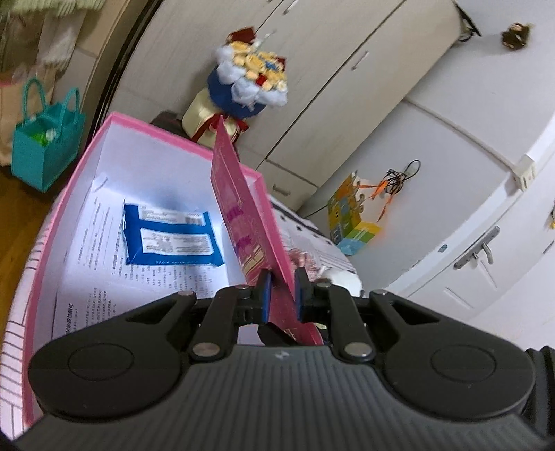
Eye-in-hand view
nearer of the blue packet @ (170, 236) and the open pink box @ (114, 128) = open pink box
nearer of the point at (373, 167) and the point at (70, 186) = point at (70, 186)
nearer of the point at (231, 253) and the point at (202, 16) = point at (231, 253)
nearer of the point at (119, 102) and the point at (253, 303) = point at (253, 303)
depth to the point at (461, 233) (centimetres) = 67.8
